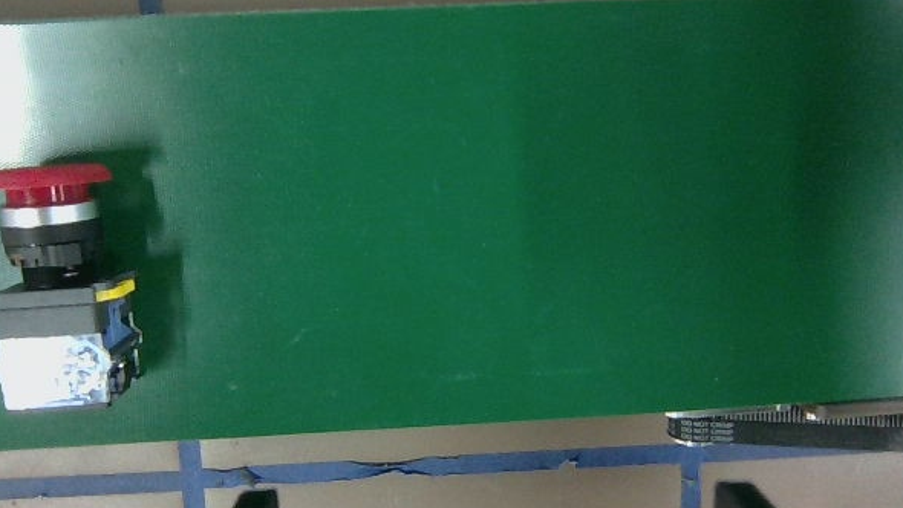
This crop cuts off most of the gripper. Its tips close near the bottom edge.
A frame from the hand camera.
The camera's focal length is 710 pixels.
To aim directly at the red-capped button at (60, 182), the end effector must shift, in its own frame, up.
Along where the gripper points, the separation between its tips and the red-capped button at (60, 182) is 8 centimetres.
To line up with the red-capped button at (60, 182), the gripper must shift left.
